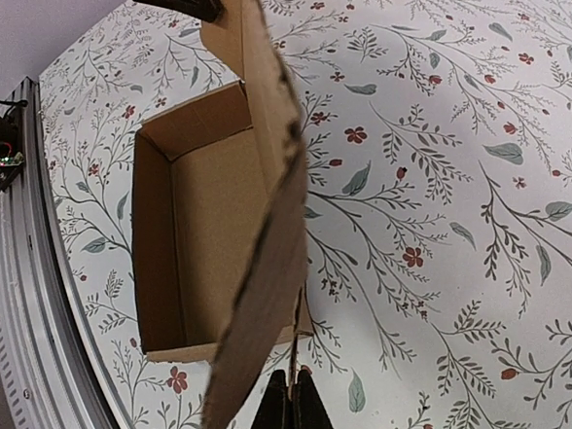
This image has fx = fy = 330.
<question>Determine whether the spot at pixel [331, 207] or the spot at pixel [21, 97] is closer to the camera.</question>
<answer>the spot at pixel [331, 207]</answer>
<question>Report the depth value at the spot at pixel [474, 341].</question>
<answer>~17.4 centimetres</answer>
<question>how far away is the spot at pixel [569, 163] from the camera in this shot</question>
<answer>~19.4 centimetres</answer>
<question>Distance of the spot at pixel [277, 411] from the lens?</question>
<answer>~7.0 centimetres</answer>
<question>Judge whether the spot at pixel [322, 150] lies more than 19 centimetres away from the camera. (yes/no)</question>
<answer>yes</answer>
